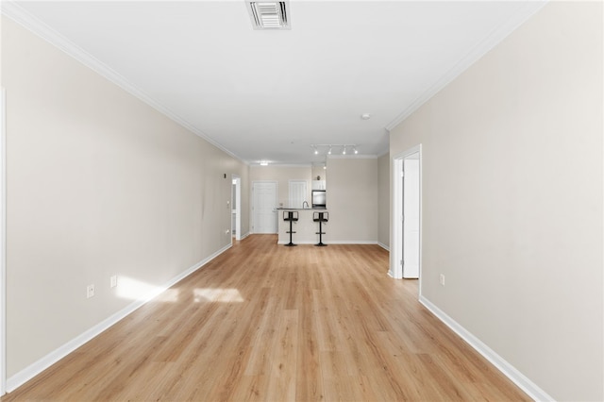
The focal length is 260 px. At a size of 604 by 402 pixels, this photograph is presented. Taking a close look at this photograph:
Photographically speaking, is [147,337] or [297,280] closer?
[147,337]

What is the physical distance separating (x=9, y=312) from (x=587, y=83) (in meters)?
3.84

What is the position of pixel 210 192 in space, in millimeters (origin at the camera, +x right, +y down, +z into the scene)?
(-1995, -196, 5637)

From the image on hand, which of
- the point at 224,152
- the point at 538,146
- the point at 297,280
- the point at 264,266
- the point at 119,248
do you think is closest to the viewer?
the point at 538,146

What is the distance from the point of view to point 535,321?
5.64 ft

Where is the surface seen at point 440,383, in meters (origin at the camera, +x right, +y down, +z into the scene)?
(1.01, 1.33, 1.87)

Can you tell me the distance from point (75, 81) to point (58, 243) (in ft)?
4.68

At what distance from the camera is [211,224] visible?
5.71 metres

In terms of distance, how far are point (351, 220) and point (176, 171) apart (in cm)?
522

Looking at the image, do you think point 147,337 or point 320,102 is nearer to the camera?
point 147,337

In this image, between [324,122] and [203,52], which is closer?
[203,52]

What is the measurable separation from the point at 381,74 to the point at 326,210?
5283mm

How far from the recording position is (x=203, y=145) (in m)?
5.21

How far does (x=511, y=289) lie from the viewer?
75.6 inches

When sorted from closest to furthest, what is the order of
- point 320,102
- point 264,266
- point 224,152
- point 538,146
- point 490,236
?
point 538,146 < point 490,236 < point 320,102 < point 264,266 < point 224,152

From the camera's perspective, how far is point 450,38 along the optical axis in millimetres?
2090

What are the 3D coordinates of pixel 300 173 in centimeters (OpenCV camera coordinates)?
(-6, -109, 1006)

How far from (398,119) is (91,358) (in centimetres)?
460

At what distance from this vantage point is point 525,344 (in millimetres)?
1794

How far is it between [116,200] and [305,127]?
3.09m

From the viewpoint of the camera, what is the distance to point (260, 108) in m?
3.64

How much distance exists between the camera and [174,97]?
3303 millimetres

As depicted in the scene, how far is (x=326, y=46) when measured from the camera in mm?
2213
